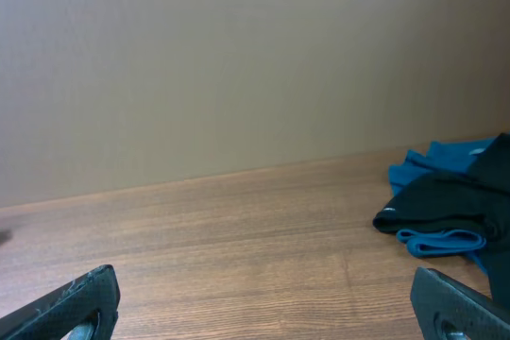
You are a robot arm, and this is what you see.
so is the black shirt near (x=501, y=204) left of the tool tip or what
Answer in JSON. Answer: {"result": false}
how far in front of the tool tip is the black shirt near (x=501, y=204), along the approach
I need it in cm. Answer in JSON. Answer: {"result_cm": 24.3}
